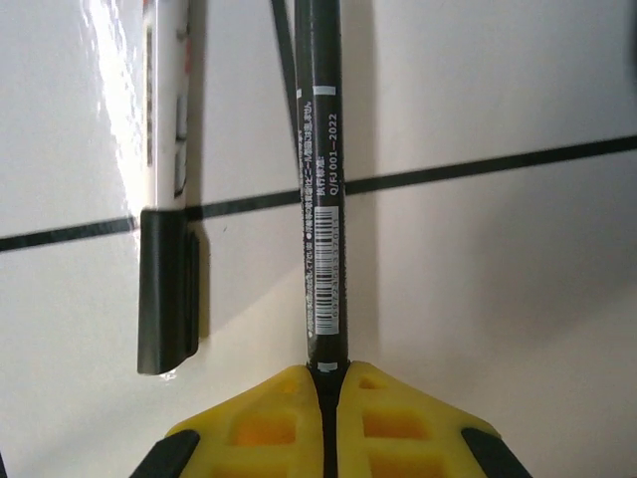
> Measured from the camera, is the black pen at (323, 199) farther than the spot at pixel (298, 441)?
Yep.
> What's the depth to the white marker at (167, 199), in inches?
3.7 in.
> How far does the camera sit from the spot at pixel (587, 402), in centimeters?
11.2 cm.
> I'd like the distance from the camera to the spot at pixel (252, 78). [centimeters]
9.8 cm.
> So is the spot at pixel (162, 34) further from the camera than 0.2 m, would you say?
Nope.
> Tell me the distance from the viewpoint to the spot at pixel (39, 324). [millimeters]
105 mm.
